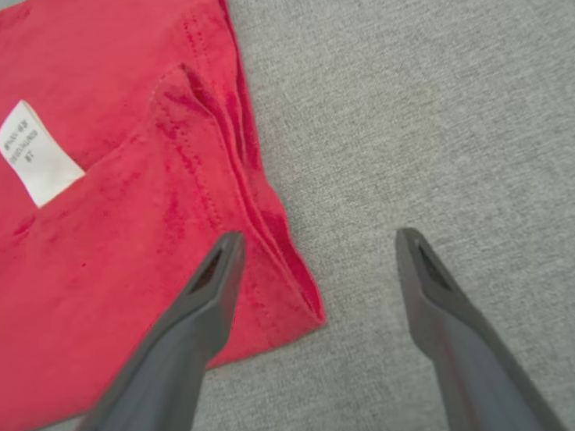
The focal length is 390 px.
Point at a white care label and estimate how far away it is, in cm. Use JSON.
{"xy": [40, 162], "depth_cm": 14.2}
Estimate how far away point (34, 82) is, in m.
0.199
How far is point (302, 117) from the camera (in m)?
0.142
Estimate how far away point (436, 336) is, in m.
0.078
